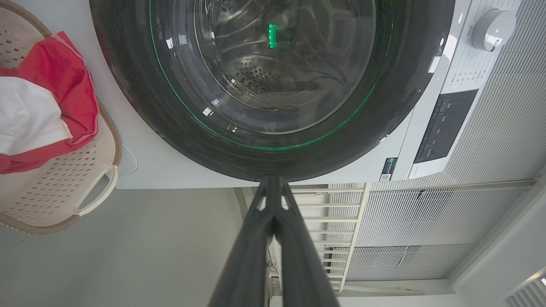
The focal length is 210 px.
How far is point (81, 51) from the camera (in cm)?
31.5
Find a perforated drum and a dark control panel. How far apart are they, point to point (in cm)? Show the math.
Perforated drum: pixel (256, 76), depth ≈ 36.7 cm
Dark control panel: pixel (446, 125), depth ≈ 38.4 cm
Gap across the image ≈ 36.6 cm
Depth gap = 38.4 - 36.7 = 1.7 cm
Total distance = √(gap across the image² + depth gap²) = √(36.6² + 1.7²) = 36.6 cm
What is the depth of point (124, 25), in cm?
26.7
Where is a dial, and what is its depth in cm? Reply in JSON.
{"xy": [495, 23], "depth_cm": 27.0}
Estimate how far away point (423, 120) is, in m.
0.371
